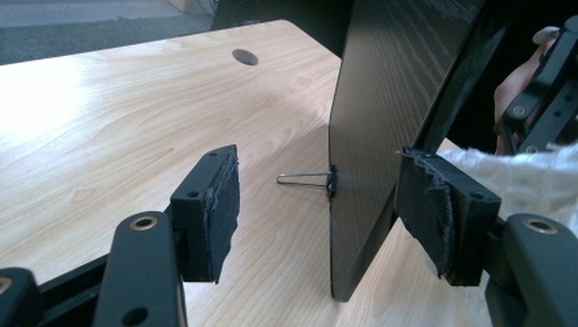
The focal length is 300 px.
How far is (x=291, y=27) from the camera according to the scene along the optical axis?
0.694m

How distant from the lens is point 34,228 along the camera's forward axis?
0.767 feet

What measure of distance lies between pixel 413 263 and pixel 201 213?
36.4 cm

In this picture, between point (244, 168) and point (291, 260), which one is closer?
point (291, 260)

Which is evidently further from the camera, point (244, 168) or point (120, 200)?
point (244, 168)

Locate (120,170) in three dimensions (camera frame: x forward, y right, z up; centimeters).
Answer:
(29.5, -16.8, -0.7)

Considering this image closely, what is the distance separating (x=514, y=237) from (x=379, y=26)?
0.228m

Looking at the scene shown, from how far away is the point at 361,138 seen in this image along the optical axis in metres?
0.263

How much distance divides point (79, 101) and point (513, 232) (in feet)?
1.298

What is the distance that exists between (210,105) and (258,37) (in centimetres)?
26.2

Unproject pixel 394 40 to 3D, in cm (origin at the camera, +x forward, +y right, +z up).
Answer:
(20.5, 7.4, 8.6)

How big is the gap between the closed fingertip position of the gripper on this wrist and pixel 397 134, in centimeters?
9.1

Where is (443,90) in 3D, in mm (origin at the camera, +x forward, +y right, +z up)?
(132, 69, 33)

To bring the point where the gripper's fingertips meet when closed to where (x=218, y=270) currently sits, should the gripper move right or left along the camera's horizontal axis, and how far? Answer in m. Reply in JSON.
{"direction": "left", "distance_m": 0.029}

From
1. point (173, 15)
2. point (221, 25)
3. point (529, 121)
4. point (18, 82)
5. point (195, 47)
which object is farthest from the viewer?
point (173, 15)

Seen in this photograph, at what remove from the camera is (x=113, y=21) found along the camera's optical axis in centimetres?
151.7

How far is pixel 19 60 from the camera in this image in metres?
1.130

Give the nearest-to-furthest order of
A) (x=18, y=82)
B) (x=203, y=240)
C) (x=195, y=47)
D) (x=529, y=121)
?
(x=203, y=240)
(x=529, y=121)
(x=18, y=82)
(x=195, y=47)

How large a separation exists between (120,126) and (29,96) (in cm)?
9.1

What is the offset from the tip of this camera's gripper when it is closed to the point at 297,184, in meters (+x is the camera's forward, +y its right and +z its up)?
(0.266, 0.002, -0.025)

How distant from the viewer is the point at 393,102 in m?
0.194

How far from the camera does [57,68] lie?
1.134 feet

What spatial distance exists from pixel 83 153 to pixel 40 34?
4.592 ft

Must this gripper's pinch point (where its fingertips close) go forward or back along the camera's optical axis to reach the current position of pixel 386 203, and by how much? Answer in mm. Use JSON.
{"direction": "forward", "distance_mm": 73}

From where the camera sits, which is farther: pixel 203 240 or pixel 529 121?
pixel 529 121

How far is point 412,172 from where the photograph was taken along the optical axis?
96 millimetres

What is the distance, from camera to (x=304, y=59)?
2.015ft
